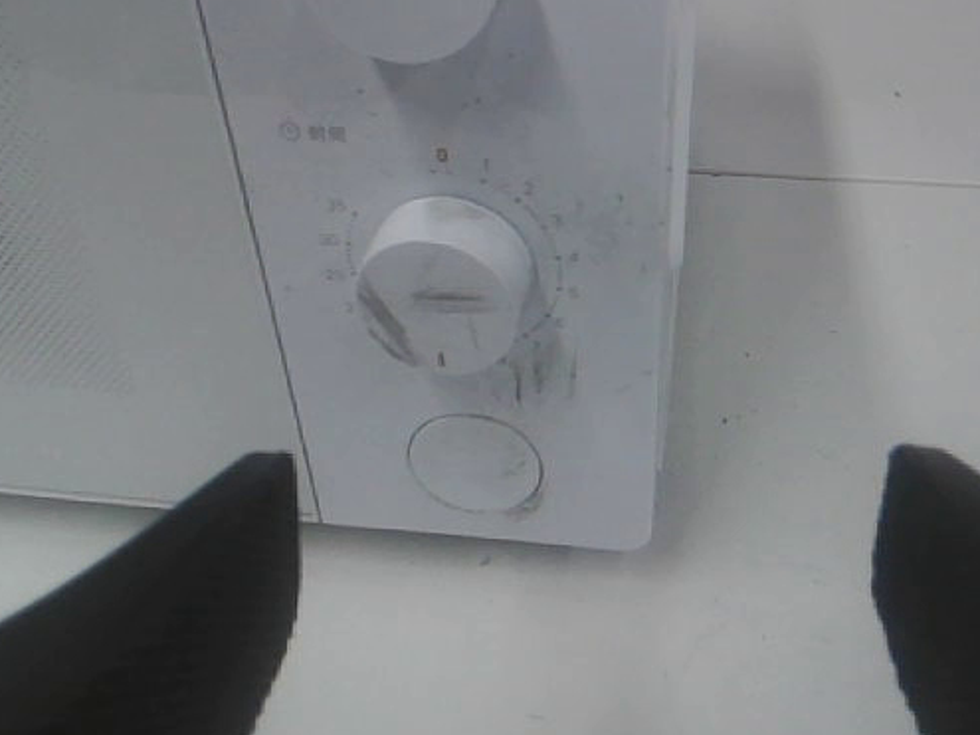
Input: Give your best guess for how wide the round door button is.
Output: 3.5 cm
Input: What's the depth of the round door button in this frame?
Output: 25.7 cm
